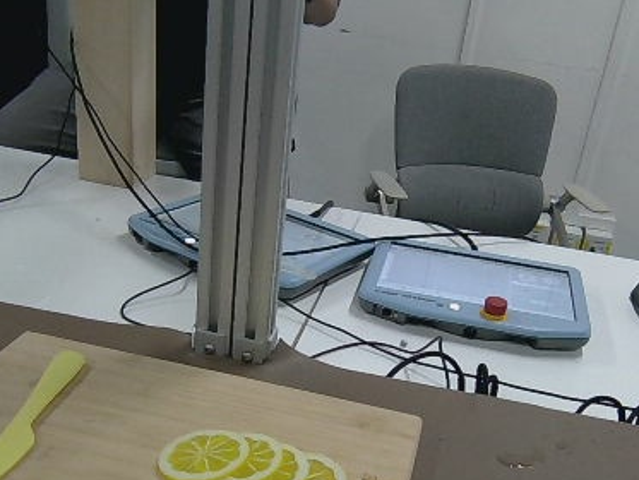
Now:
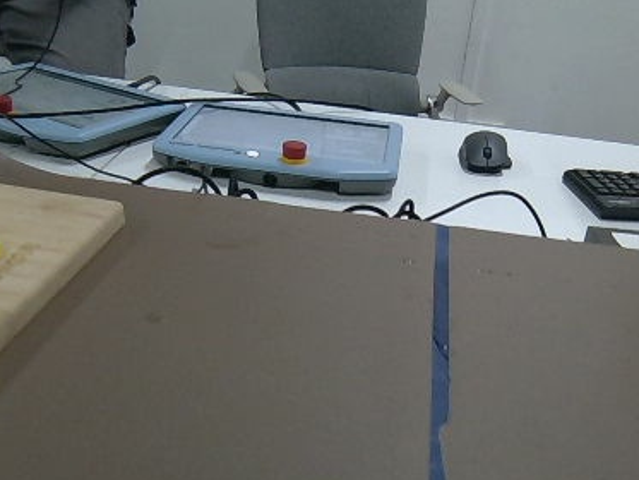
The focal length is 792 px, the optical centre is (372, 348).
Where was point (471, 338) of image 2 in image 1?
out of view
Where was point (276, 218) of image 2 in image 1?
[547, 427]
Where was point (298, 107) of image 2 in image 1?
[473, 242]
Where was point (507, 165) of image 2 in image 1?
out of view
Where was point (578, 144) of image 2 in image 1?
out of view
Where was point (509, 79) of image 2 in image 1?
[624, 177]
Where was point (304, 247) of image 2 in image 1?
[586, 467]
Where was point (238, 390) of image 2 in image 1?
out of view
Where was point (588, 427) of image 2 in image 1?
out of view
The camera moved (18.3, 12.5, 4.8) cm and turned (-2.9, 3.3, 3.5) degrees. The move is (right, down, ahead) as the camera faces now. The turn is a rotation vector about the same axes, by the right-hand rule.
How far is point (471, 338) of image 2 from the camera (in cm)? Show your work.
In image 1: out of view, so can't triangulate
Depth ≈ 49.0 cm
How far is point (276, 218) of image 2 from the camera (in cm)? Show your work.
In image 1: (547, 427)
Lens distortion: small
Without the rotation = (547, 427) rotated by (2.9, -3.3, -3.5) degrees = (502, 377)
Disparity in x = 502 − 276 = 226 px
Pixels from centre = 502 − 372 = 130 px
Depth = (focal length × move right − pixels from centre × move ahead) / disparity = (792 × 18.3 − 130 × 4.8) / 226 = (14493.6 − 624) / 226 = 13869.6 / 226 = 61.4 cm
